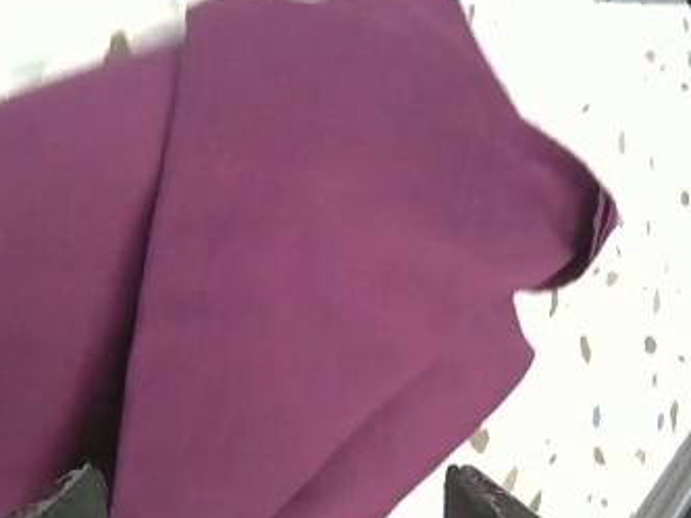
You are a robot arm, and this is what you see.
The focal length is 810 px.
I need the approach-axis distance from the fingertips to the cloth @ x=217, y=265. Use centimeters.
9.2 cm from the fingertips.

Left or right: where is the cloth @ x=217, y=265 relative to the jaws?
I'd say left.

